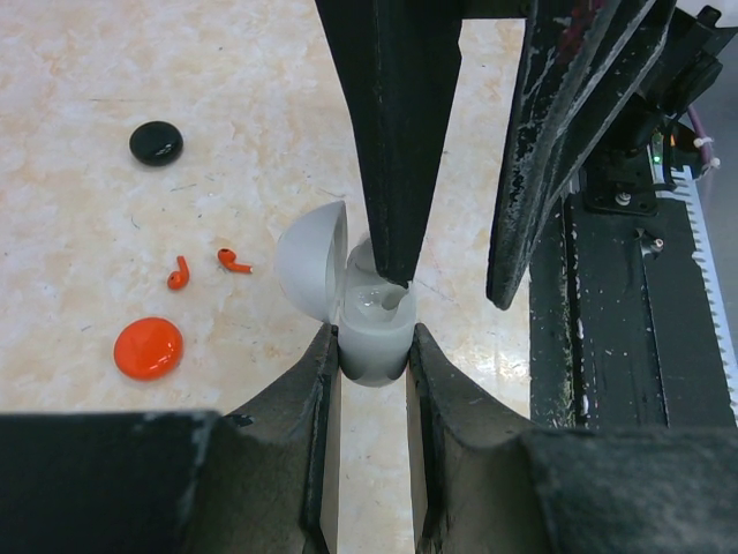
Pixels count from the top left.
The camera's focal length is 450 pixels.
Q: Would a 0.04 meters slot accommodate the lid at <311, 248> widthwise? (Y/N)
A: Y
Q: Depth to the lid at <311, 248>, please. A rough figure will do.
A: 12 centimeters
